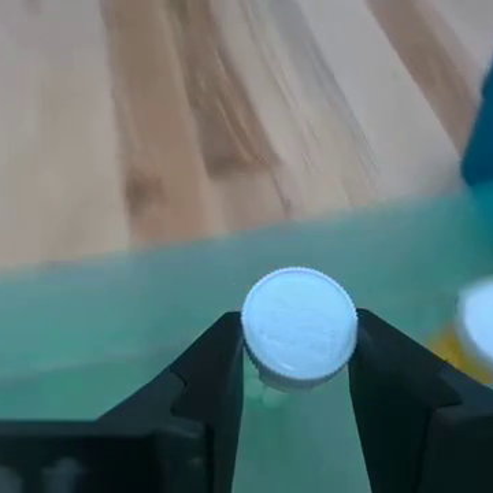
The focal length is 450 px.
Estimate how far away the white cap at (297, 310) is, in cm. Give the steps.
Physical size ≈ 2.8 cm
Opposite edges: (289, 269), (312, 386)
Size in pixels = √((312 − 289)² + (386 − 269)²) = 119 px
Depth = focal length × physical size ÷ size in pixels = 450 × 2.8 ÷ 119 = 10.6 cm
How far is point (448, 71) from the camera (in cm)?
28.2
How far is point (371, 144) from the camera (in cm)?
25.4
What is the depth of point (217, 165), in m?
0.25
